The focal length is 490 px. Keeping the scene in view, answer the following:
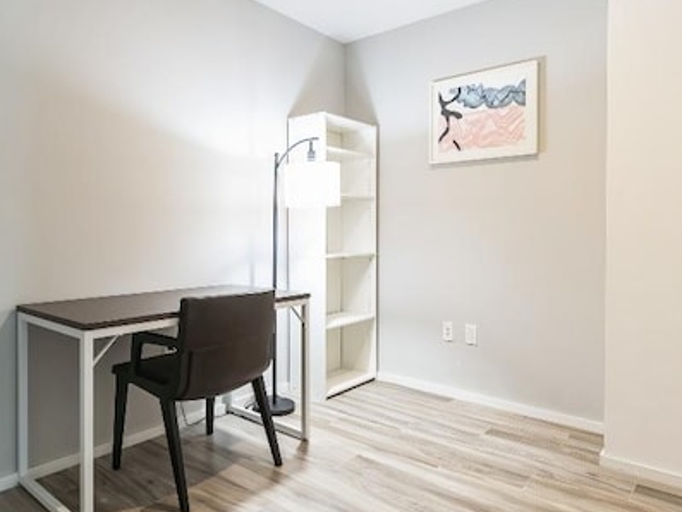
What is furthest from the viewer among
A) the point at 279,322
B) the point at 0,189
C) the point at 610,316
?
the point at 279,322

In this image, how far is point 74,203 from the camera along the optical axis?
6.65 ft

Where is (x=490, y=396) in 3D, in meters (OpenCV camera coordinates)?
(0.86, 0.83, 3.24)

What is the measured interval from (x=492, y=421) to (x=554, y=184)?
1.36m

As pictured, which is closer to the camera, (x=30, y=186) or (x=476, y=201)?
(x=30, y=186)

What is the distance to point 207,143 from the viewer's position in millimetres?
2646

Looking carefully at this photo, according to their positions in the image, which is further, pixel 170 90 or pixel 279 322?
pixel 279 322

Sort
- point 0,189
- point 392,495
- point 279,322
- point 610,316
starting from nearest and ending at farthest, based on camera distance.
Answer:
point 0,189
point 392,495
point 610,316
point 279,322

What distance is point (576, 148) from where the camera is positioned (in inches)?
114

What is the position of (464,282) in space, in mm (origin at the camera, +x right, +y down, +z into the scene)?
(741, 154, 3286)

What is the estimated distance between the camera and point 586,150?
2875mm

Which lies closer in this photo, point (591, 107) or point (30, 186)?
point (30, 186)

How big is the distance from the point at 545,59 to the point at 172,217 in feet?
7.44

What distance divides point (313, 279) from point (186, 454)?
124 cm

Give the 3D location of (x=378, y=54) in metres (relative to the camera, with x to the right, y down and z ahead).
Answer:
(0.25, -1.45, 3.54)

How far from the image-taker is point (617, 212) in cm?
243

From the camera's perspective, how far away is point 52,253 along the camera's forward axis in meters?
1.96

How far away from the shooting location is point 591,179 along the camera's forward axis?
2.87 metres

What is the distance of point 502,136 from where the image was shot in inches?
122

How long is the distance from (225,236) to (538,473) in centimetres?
188

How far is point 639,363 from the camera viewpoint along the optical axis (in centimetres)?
243

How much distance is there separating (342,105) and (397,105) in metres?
0.47

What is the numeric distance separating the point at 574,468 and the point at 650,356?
0.59m
